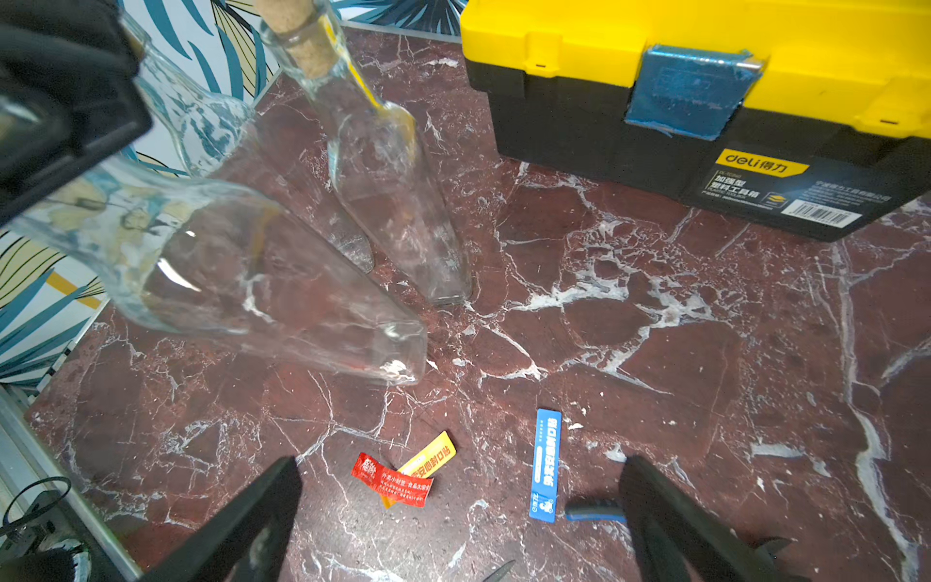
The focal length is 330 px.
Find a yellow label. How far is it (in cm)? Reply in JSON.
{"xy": [433, 456], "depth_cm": 30.3}
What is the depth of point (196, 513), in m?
0.334
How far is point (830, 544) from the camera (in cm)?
23.1
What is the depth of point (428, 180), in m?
0.204
